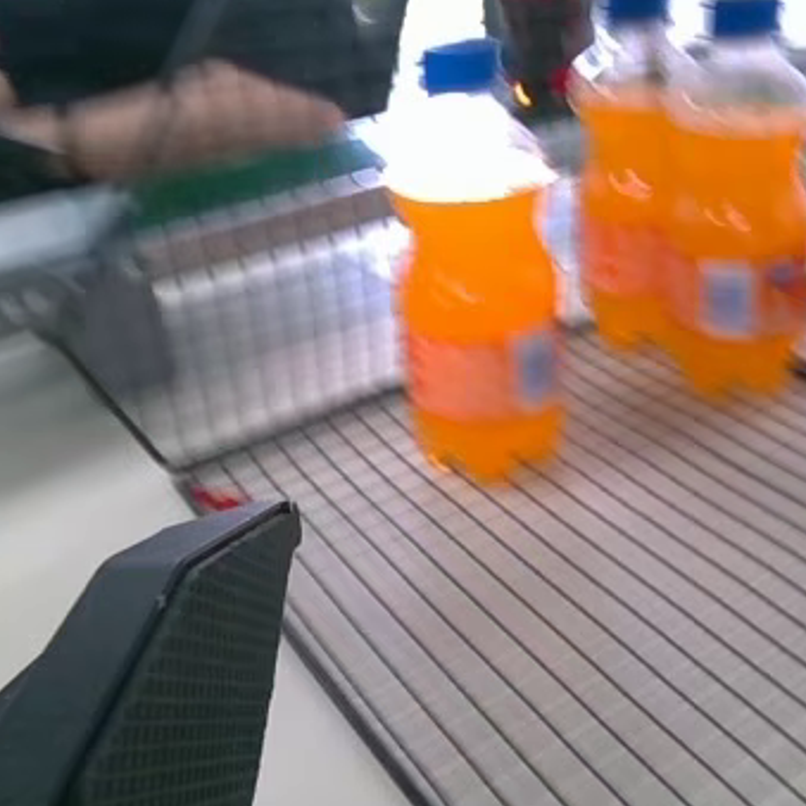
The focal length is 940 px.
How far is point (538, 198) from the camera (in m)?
0.34
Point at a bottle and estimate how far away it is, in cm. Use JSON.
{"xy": [471, 179], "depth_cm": 31.7}
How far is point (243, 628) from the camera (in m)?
0.09
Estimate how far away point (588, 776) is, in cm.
26.0
